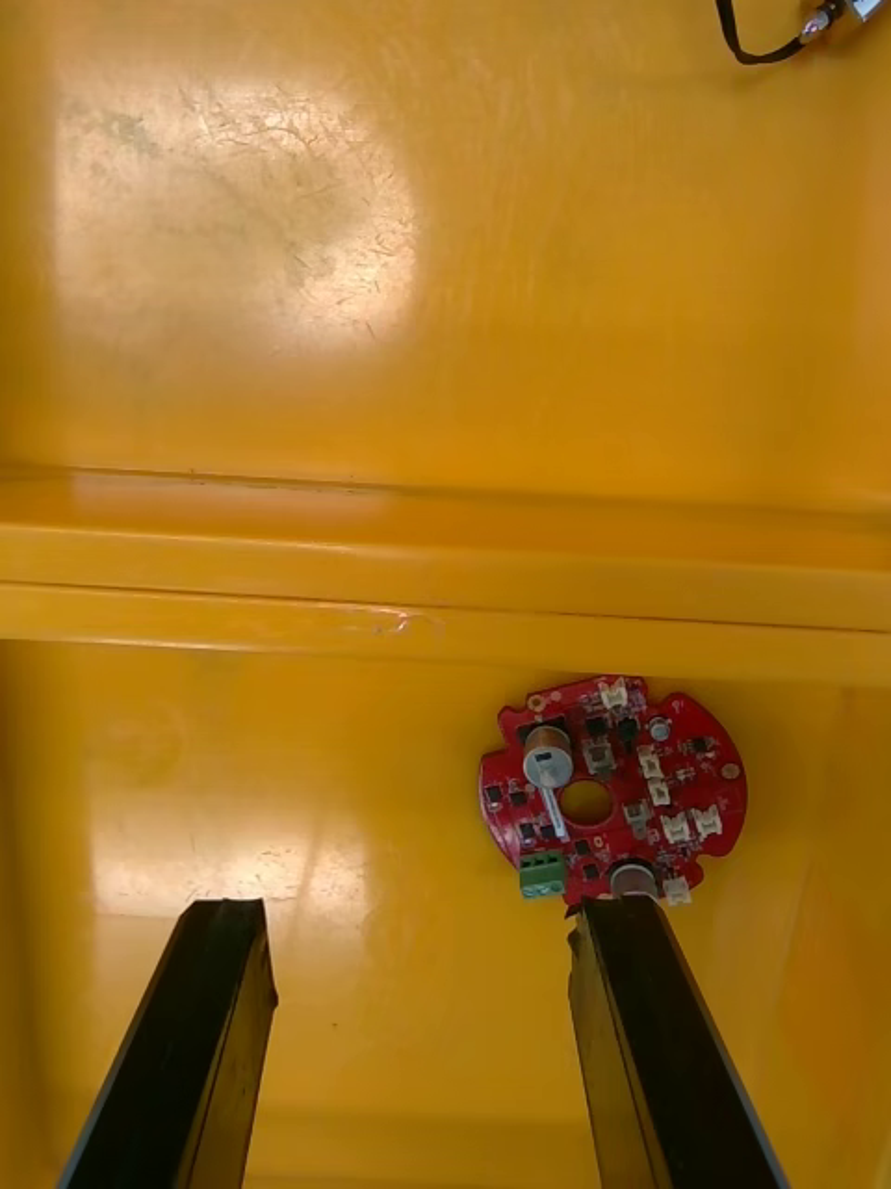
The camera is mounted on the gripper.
### Where along the depth axis is the red circuit board seen at <676, 757>, counting from the camera, in cm? Round it. Return JSON.
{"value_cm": 25}

